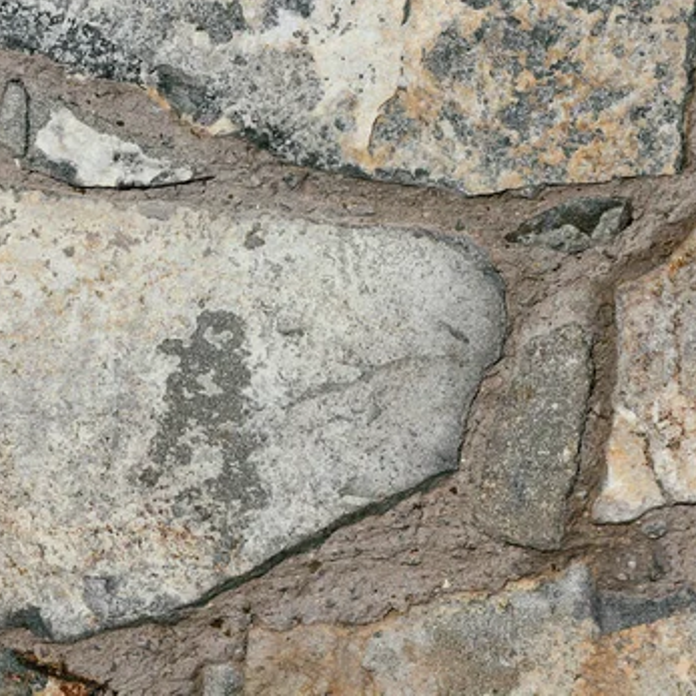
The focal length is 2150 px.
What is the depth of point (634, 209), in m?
1.088
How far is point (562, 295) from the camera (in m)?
1.102
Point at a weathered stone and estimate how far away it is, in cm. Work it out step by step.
Position in the image: (536, 440)
Edge pixels: (514, 542), (564, 325)
Apparent span = √((564 - 514)² + (542 - 325)²) = 223 px
Actual span ≈ 11.5 cm
Depth = focal length · actual span / apparent span = 2150 · 11.5 / 223 = 110.9 cm
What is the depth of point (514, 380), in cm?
110.9
